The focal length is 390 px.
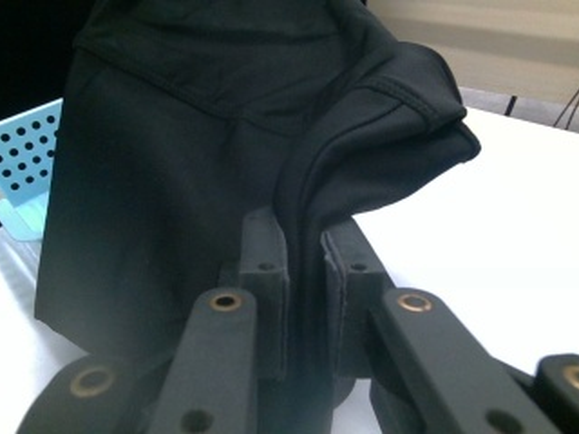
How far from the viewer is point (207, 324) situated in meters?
0.064

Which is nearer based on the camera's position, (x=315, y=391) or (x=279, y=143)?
(x=315, y=391)

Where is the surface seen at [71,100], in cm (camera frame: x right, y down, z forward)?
(-10.2, -5.5, 17.7)

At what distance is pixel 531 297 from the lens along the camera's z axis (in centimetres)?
26.8

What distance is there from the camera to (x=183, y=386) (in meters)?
0.052

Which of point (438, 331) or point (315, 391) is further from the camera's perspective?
point (315, 391)

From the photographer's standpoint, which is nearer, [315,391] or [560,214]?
[315,391]

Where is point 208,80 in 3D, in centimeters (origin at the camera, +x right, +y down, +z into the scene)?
(-3.7, -6.2, 17.5)

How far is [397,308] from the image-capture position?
69mm

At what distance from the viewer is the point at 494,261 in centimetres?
29.4

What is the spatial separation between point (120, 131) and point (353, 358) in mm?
143

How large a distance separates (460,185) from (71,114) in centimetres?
31.4

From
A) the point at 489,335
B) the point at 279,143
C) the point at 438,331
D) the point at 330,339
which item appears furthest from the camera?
the point at 489,335

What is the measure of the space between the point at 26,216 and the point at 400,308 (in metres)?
0.411

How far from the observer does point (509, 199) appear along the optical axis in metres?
0.343

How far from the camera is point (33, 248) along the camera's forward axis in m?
0.332

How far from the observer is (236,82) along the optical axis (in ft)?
0.568

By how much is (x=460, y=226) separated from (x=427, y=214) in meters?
0.027

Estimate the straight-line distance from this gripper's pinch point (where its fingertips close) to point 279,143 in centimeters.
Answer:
6.2

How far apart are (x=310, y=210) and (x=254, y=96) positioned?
0.301ft

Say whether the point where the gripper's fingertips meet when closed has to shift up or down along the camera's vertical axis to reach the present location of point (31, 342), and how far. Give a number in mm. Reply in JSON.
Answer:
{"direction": "down", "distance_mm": 81}

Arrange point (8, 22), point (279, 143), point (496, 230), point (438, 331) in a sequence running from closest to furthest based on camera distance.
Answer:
1. point (438, 331)
2. point (279, 143)
3. point (496, 230)
4. point (8, 22)

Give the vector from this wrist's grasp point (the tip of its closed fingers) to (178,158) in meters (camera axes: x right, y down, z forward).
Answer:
(-0.048, -0.032, 0.052)

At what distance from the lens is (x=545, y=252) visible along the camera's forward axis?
29.7cm

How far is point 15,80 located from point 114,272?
92.9cm

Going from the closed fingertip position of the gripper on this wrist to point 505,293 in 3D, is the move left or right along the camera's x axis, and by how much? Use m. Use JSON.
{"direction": "right", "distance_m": 0.143}

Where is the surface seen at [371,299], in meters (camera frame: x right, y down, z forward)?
(0.016, 0.016, 0.079)
